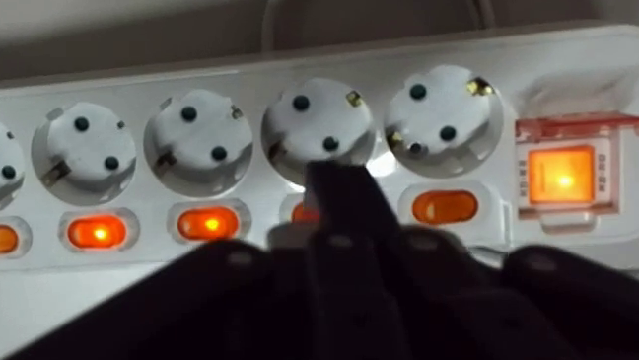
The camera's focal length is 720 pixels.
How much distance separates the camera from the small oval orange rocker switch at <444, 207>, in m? 0.262 m or so.
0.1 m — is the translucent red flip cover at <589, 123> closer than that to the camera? no
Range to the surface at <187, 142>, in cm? Roughly 26.8 cm from the viewpoint.
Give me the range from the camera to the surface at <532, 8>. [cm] I'd say 29.9 cm.
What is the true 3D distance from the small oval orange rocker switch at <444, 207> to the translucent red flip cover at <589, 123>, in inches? Somewhere around 2.1 in.
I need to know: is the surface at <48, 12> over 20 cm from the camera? yes
